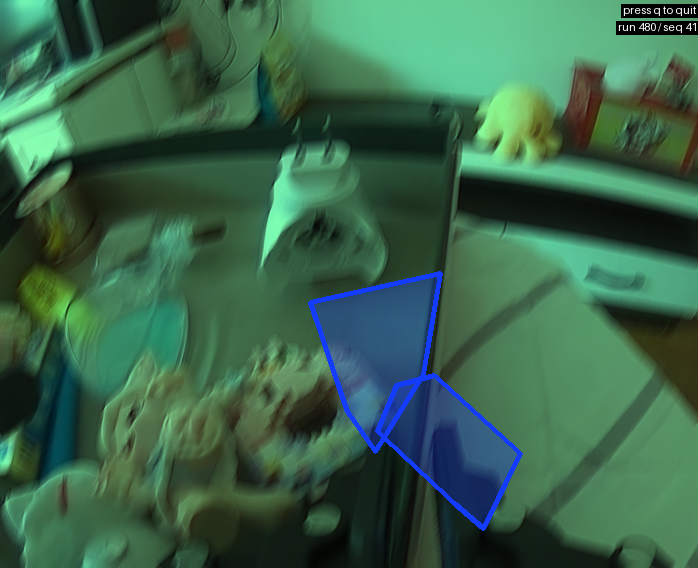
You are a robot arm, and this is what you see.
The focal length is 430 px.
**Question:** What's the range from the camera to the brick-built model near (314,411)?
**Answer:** 13.7 cm

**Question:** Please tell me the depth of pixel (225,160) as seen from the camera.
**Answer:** 22.9 cm

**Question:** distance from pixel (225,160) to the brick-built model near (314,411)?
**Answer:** 15.6 cm

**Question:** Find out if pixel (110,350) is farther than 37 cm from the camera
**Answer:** no

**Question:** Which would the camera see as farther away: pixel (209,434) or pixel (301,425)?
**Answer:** pixel (301,425)

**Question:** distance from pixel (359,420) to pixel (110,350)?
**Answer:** 12.9 cm

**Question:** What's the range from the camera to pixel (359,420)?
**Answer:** 12.7 cm

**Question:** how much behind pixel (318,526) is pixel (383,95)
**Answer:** 105.1 cm

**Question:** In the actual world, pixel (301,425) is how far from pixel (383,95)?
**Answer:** 114.9 cm

